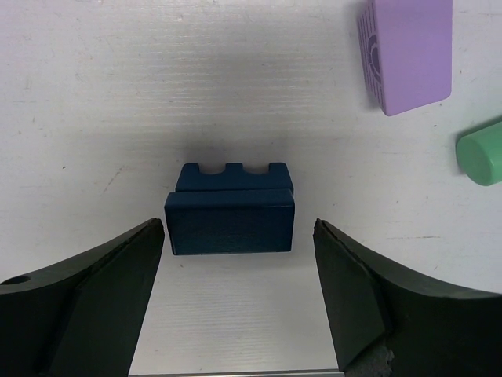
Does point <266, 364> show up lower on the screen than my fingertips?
Yes.
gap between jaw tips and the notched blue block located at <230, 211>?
About 11 millimeters.
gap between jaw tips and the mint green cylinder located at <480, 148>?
About 132 millimeters.
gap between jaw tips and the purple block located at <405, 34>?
About 110 millimeters.
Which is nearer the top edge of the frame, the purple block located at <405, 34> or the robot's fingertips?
The purple block located at <405, 34>.
